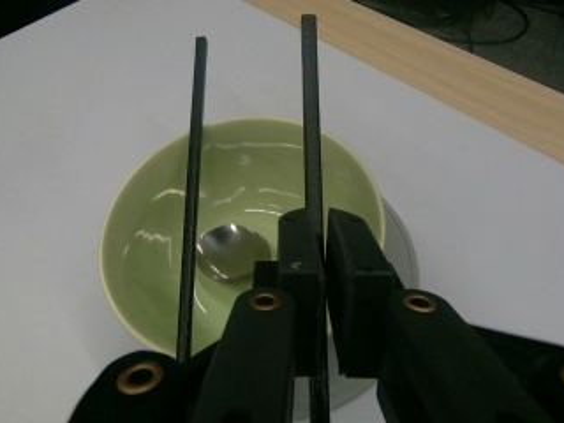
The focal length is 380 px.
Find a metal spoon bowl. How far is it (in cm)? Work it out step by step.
Position in the image: (230, 252)
Opposite edges: (233, 224), (233, 281)
Span in the image = 281 - 224 = 57 px
True span ≈ 3.3 cm
Depth = focal length * true span / span in the image = 380 * 3.3 / 57 = 22.0 cm
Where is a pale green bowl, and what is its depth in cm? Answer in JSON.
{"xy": [134, 230], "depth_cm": 18.4}
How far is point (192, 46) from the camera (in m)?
0.35
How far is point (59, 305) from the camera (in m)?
0.23
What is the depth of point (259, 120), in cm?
19.7
